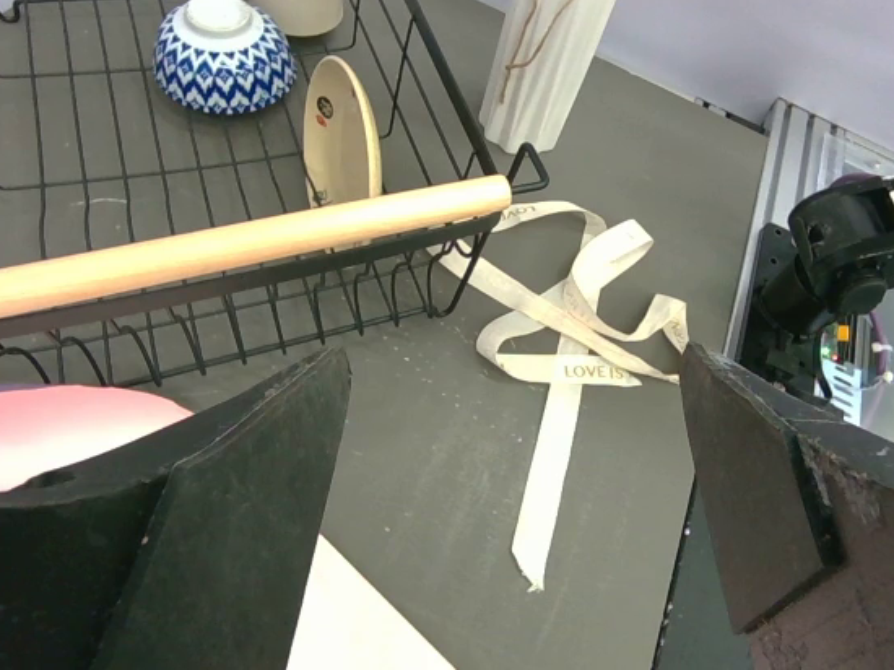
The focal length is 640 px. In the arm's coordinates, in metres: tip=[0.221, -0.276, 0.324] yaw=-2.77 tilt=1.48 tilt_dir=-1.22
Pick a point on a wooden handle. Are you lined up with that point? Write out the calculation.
Wooden handle: pixel (34, 287)
Going straight down, the gripper lands at: (413, 586)
Gap right in the image ≈ -0.166 m
Gap up in the image ≈ 0.066 m
Image right, in the arm's axes = (cos(yaw), sin(yaw)) = (cos(-2.77), sin(-2.77)) = (-0.932, -0.363)
Image up, in the arm's axes = (-sin(yaw), cos(yaw)) = (0.363, -0.932)
Move = gap right * image right + gap up * image up = -0.166 * (-0.932, -0.363) + 0.066 * (0.363, -0.932) = (0.179, -0.001) m
New position = tip + move = (0.221, -0.276) + (0.179, -0.001) = (0.400, -0.277) m
Distance to move = sqrt(0.179^2 + (-0.001)^2) = 0.179 m
Lined up (within 0.02 m)? 0.179 >= 0.02, so no
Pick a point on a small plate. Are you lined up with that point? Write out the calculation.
Small plate: pixel (342, 140)
Going straight down, the gripper lands at: (413, 586)
Gap right in the image ≈ -0.087 m
Gap up in the image ≈ 0.295 m
Image right, in the arm's axes = (cos(yaw), sin(yaw)) = (cos(-2.77), sin(-2.77)) = (-0.932, -0.363)
Image up, in the arm's axes = (-sin(yaw), cos(yaw)) = (0.363, -0.932)
Move = gap right * image right + gap up * image up = -0.087 * (-0.932, -0.363) + 0.295 * (0.363, -0.932) = (0.188, -0.243) m
New position = tip + move = (0.221, -0.276) + (0.188, -0.243) = (0.409, -0.519) m
Distance to move = sqrt(0.188^2 + (-0.243)^2) = 0.307 m
Lined up (within 0.02 m)? 0.307 >= 0.02, so no
